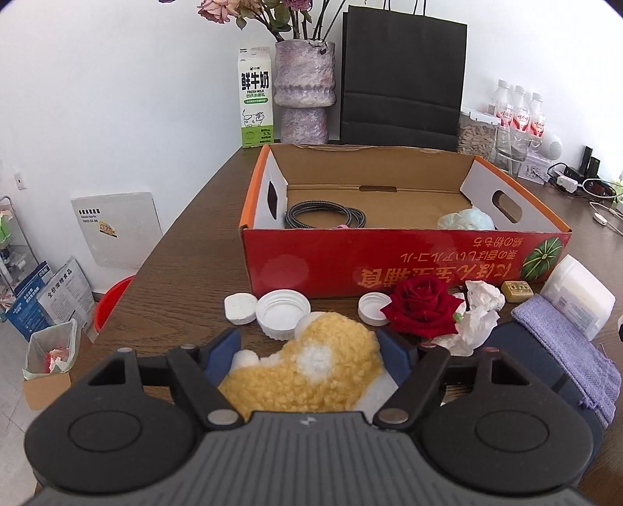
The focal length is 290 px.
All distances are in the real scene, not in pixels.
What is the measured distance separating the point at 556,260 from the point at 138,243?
114.5cm

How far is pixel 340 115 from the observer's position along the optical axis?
571mm

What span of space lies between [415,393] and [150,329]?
22.0 centimetres

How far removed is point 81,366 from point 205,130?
0.677 meters

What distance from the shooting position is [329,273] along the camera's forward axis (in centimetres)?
22.4

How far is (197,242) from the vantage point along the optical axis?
316 millimetres

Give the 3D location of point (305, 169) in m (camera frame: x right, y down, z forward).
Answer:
(-0.006, -0.130, 0.402)

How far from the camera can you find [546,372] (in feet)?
0.464

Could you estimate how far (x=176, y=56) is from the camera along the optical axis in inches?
21.89

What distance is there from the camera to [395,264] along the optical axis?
0.221 meters

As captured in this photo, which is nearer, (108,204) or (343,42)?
(343,42)

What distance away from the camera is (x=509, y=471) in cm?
3.4

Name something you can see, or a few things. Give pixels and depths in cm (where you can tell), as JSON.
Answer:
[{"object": "coiled cable", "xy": [322, 214]}, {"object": "red cardboard box", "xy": [389, 268], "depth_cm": 22.3}, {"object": "crumpled bag", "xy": [467, 219], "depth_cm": 25.5}, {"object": "loose white caps", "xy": [282, 313], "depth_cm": 21.3}, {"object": "plush sheep", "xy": [322, 373], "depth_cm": 11.7}]

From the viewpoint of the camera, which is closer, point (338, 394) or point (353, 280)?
point (338, 394)

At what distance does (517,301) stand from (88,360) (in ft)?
1.295

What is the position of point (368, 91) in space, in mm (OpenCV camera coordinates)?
(120, -344, 512)

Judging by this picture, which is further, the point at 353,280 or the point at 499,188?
the point at 499,188

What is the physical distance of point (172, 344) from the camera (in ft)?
0.672
